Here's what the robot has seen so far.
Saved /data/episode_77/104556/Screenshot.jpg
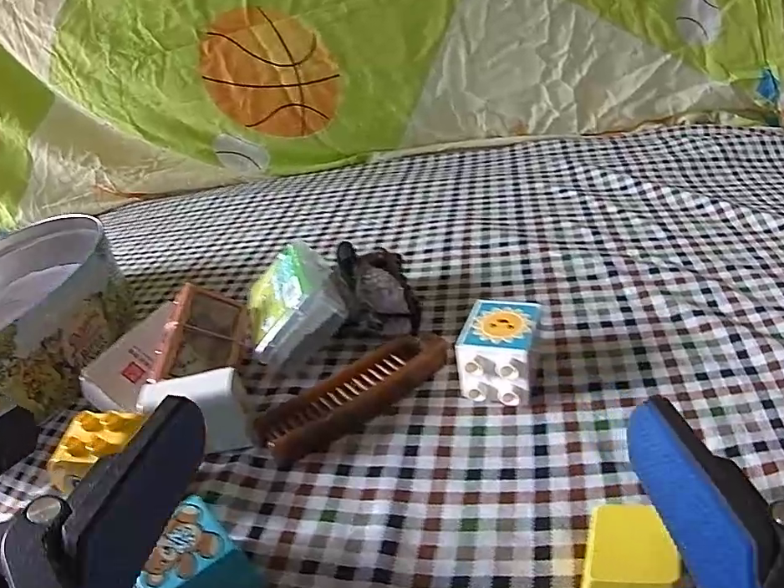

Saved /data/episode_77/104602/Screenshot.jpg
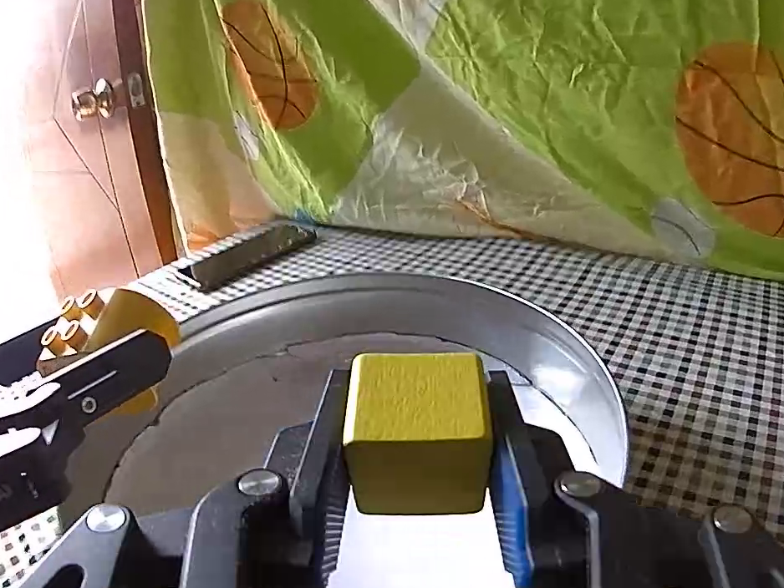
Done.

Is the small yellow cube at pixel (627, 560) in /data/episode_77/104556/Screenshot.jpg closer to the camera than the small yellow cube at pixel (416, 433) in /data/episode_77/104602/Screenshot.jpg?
no

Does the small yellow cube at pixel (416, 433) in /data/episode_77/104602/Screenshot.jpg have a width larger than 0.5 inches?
yes

